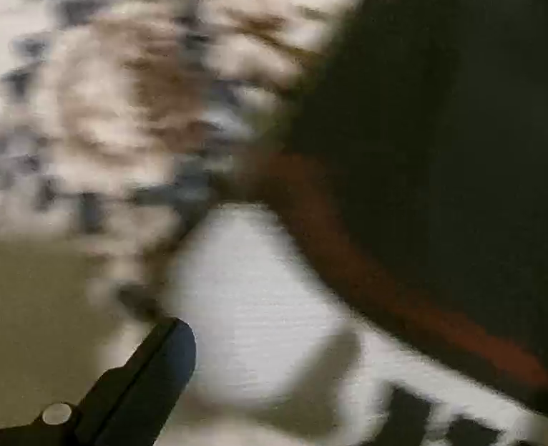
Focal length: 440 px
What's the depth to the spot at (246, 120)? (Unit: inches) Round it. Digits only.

9

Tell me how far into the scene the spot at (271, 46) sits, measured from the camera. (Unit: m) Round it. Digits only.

0.22

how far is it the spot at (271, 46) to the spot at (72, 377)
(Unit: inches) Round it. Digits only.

8

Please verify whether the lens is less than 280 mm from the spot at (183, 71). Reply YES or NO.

YES.

